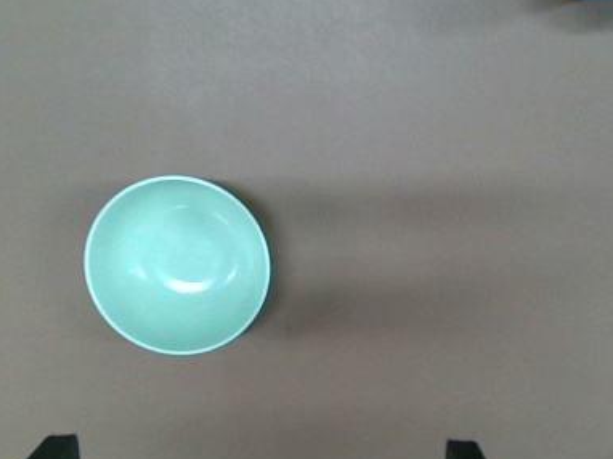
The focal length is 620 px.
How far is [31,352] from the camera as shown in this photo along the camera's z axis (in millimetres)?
527

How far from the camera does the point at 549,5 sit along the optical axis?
0.456 metres

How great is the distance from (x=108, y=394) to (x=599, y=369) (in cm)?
41.6

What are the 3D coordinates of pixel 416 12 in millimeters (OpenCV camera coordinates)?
(82, -162, 460)

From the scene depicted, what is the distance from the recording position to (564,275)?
1.636 feet

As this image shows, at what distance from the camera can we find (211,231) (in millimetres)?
491

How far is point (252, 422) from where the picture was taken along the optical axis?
1.755 feet

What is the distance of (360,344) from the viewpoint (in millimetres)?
516

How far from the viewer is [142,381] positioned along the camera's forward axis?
53.0cm

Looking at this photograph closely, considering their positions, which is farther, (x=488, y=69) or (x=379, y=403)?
(x=379, y=403)

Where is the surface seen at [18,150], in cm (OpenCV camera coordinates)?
(-22.8, -6.3, 49.0)

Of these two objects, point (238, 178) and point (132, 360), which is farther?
point (132, 360)

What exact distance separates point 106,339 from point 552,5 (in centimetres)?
44.1

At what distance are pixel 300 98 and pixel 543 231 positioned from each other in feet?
0.716

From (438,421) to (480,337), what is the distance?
0.082 metres

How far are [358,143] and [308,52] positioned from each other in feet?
0.258

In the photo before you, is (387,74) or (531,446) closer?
(387,74)

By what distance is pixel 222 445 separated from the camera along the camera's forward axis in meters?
0.540

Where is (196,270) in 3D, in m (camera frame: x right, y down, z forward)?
(-0.088, 0.033, 0.499)

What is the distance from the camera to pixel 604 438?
1.733 ft

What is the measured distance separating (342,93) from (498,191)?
0.472 ft
